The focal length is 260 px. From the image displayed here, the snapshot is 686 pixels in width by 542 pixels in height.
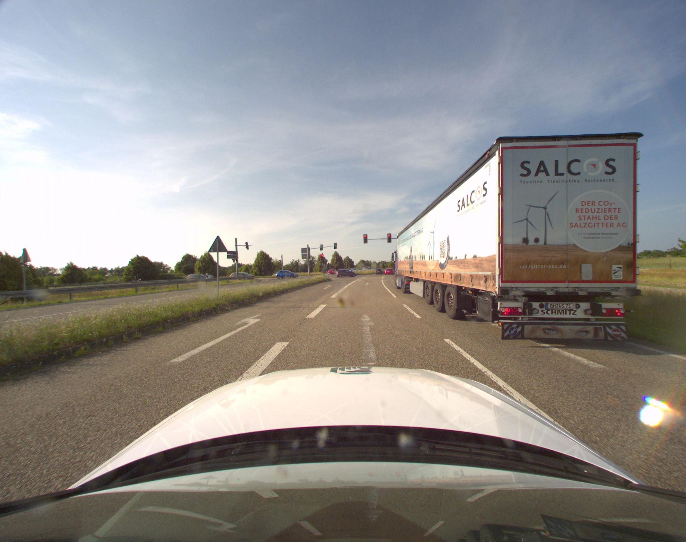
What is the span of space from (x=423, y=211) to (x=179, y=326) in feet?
31.3

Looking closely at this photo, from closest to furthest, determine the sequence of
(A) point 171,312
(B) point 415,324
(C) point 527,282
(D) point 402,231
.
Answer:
(C) point 527,282
(B) point 415,324
(A) point 171,312
(D) point 402,231

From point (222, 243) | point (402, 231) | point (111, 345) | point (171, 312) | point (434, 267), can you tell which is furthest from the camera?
point (402, 231)

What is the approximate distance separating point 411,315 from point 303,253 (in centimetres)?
5592

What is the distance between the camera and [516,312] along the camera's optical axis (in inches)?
195

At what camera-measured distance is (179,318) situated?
7.62m

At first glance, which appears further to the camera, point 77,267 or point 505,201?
point 77,267

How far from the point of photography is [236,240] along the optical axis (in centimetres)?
4474

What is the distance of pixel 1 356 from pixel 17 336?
1.88 feet

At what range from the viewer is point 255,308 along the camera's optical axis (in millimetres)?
10513

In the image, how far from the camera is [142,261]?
6645 centimetres

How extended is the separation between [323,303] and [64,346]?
8.09m

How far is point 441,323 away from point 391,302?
4.69 metres

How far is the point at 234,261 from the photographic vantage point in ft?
146

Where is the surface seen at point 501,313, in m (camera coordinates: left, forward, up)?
(-3.33, 5.57, -0.95)

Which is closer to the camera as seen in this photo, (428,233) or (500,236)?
(500,236)

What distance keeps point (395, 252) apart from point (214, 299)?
14186 mm

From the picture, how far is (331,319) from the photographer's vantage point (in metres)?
7.74

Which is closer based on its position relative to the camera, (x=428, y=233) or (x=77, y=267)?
(x=428, y=233)

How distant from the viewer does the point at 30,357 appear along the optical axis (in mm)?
4156

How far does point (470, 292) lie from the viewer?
6.86 meters

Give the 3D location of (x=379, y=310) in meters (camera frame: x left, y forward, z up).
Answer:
(-1.19, 9.62, -1.50)

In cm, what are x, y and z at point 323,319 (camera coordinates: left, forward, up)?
(74, 793, -152)
